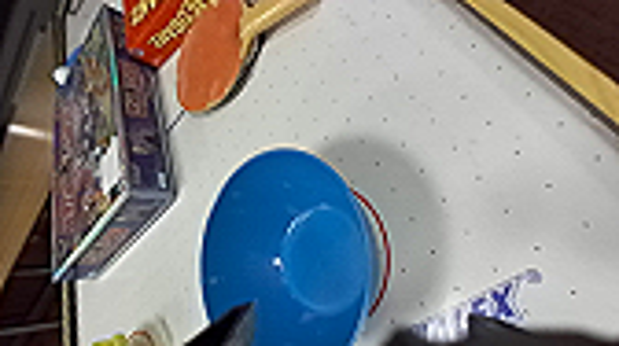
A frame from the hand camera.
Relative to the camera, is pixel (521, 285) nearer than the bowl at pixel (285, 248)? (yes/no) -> yes
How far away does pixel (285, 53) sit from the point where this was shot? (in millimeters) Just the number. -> 343
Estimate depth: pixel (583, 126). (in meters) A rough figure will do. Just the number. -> 0.18
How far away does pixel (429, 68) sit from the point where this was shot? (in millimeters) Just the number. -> 241
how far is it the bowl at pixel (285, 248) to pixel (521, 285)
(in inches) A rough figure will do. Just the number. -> 7
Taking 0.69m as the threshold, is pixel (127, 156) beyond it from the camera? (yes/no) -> no
